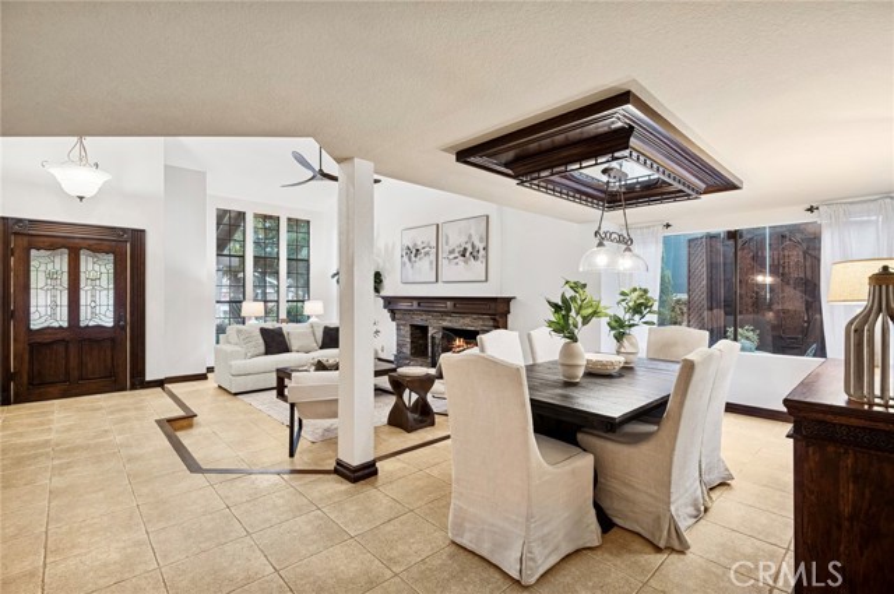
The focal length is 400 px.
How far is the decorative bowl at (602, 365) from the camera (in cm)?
316.7
